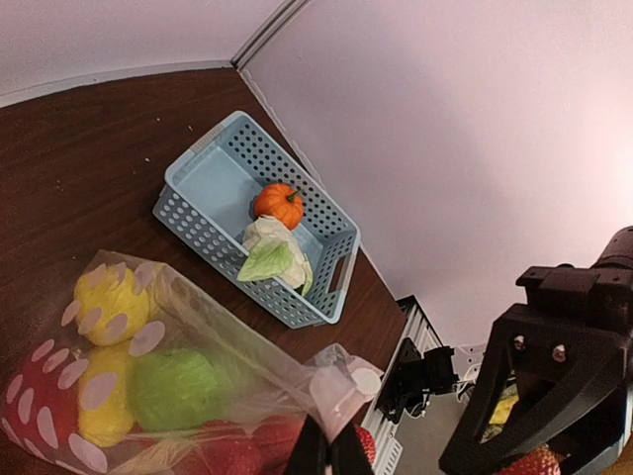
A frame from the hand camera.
I'm checking: the spot at (265, 64) further than 100 centimetres from the camera? No
How far do you reckon the spot at (42, 173) is from the spot at (581, 246)? Around 93.3 centimetres
How far away from the viewer does the spot at (164, 247) sit? Around 39.4 centimetres
Compute the norm of the vector from the spot at (265, 64) to the spot at (164, 247). Around 50.3 centimetres
What's the distance to the spot at (528, 433) from the camera position? Around 8.5 centimetres
How much is the distance from the spot at (97, 68) to the spot at (528, 433)? Around 63.2 centimetres
